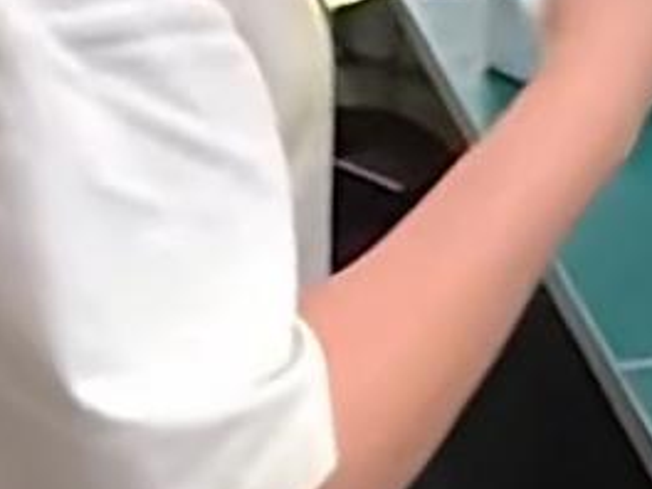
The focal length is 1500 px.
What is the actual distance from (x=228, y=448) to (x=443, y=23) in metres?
0.634

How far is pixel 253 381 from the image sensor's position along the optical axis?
1.488 feet

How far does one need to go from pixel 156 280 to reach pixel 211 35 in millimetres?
79

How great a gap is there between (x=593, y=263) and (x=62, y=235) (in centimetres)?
53.2

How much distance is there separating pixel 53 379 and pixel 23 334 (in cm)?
1.5

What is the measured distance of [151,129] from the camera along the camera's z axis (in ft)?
1.449

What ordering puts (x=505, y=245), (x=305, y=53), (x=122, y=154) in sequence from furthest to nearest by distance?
(x=305, y=53), (x=505, y=245), (x=122, y=154)

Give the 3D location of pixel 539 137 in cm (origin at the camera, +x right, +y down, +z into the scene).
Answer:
(7.6, -3.8, 53.2)

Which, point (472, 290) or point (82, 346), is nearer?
point (82, 346)

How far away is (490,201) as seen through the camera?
1.757ft

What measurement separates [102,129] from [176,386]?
0.077 m

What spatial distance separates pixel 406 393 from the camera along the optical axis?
20.73 inches

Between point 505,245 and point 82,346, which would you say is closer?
point 82,346

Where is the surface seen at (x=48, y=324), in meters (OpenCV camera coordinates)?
(-0.079, 0.023, 0.431)

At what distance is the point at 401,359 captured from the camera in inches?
20.73

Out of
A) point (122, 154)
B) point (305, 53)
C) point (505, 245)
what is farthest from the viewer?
point (305, 53)

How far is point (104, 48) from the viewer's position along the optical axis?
1.430 feet

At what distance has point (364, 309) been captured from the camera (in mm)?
527

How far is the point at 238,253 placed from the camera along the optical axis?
0.457 metres

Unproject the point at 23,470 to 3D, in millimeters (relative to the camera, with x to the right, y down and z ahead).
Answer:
(-102, 76, 513)

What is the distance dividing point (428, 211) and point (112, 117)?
15.0 centimetres

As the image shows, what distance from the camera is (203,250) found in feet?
1.476

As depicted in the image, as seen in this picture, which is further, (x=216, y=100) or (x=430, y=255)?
(x=430, y=255)
